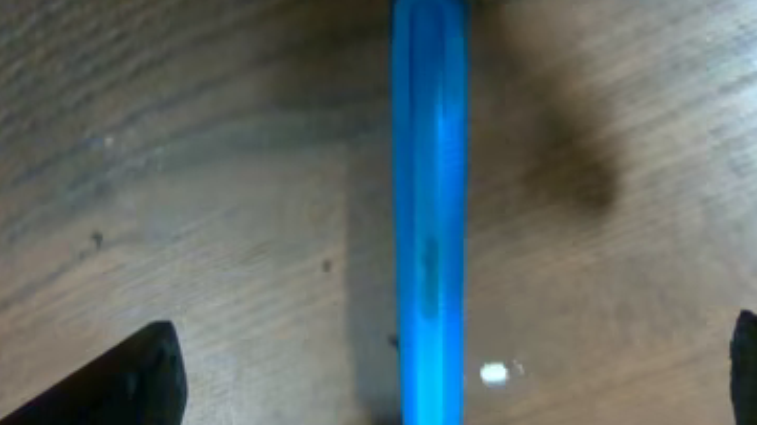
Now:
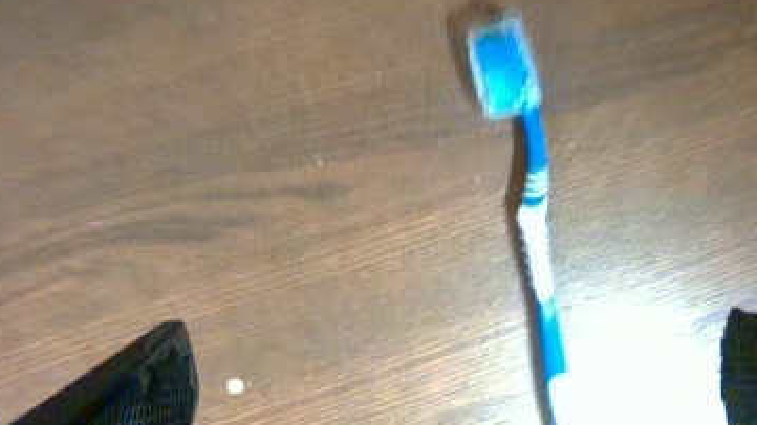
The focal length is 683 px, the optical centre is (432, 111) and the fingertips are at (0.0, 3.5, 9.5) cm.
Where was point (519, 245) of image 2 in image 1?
out of view
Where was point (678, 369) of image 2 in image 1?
out of view
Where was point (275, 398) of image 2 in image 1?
[574, 380]
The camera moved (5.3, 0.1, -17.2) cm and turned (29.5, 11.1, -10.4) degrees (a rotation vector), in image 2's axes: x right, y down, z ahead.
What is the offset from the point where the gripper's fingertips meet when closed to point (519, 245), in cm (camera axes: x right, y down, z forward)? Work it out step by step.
In image 1: out of view, so can't triangulate
Estimated depth ≈ 27.8 cm
Right of the camera = (x − centre x) × depth / focal length = (519 − 432) × 27.8 / 683 = 3.5 cm
Down from the camera = (y − centre y) × depth / focal length = (245 − 111) × 27.8 / 683 = 5.5 cm
From the fingertips = (right, down, depth) − fingertips = (3.5, 5.5, 27.8) − (0.0, 3.5, 9.5) = (3.5, 2.0, 18.3) cm
If I closed now, would that point be between the fingertips? no
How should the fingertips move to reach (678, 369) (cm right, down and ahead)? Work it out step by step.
In image 1: out of view, so can't triangulate
Estimated depth ≈ 28.5 cm
Right of the camera ≈ 10.4 cm
Down from the camera ≈ 10.9 cm
From the fingertips = (right, down, depth) − fingertips = (10.4, 10.9, 28.5) − (0.0, 3.5, 9.5) = (10.4, 7.4, 19.0) cm
If I closed now, would that point be between the fingertips? no
